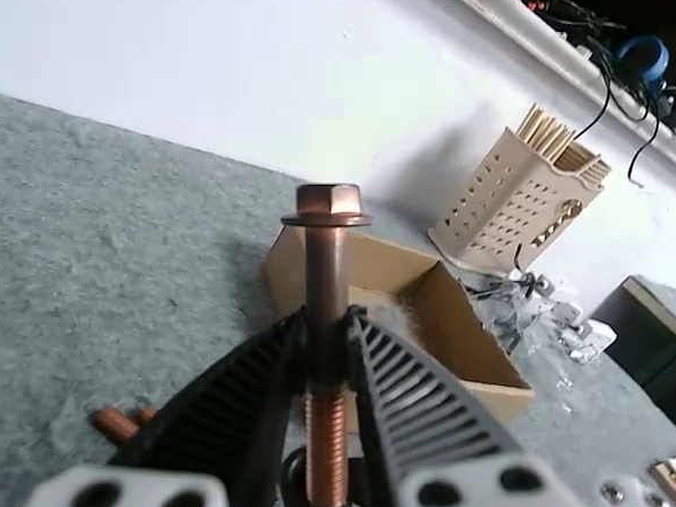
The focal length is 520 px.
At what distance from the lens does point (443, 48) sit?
0.55 m

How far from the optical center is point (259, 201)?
18.48 inches

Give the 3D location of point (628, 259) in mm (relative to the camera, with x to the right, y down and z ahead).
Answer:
(605, 13, 1073)

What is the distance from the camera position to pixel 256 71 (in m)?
0.47

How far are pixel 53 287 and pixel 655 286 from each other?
129.2cm

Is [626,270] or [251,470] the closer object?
[251,470]

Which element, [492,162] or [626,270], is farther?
[626,270]

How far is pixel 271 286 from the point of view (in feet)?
1.22

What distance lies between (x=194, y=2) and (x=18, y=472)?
13.82 inches

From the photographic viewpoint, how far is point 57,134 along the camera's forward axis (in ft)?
1.25

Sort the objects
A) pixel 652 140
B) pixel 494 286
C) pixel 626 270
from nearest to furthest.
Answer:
pixel 494 286 → pixel 652 140 → pixel 626 270

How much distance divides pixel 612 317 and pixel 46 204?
1223mm

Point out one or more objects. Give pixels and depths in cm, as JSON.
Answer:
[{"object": "copper bolt", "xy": [324, 267], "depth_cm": 11.1}, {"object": "beige perforated holder", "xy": [522, 193], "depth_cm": 56.2}]

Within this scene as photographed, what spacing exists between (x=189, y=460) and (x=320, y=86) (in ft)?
1.54

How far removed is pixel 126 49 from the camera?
1.334 ft

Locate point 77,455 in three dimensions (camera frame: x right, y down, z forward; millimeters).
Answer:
(-105, 81, 211)

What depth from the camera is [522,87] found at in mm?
632

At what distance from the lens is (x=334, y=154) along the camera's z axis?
571 millimetres
